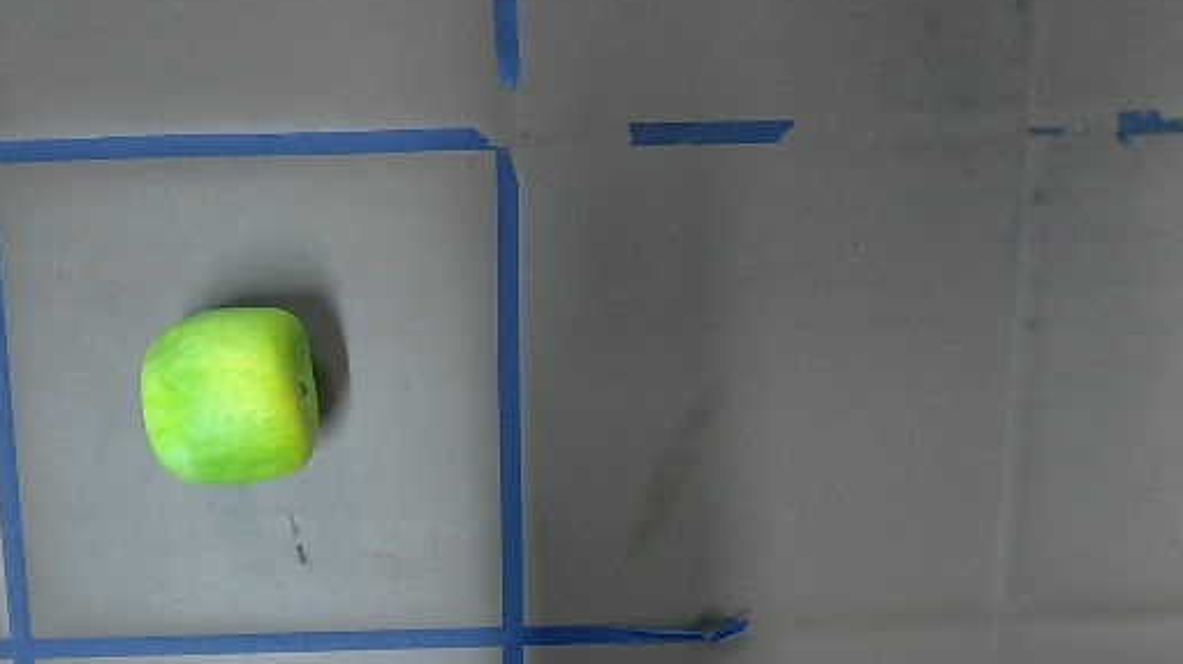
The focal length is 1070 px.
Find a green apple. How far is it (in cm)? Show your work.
Position in the image: (228, 373)
Endpoints: (142, 395), (316, 395)
Size in the image = 316 − 142 = 174 px
Physical size ≈ 7.2 cm
Distance = focal length × physical size / size in the image = 1070 × 7.2 / 174 = 44.3 cm
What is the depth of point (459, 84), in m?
0.482
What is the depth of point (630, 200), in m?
0.490
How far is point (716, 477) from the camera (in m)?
0.510
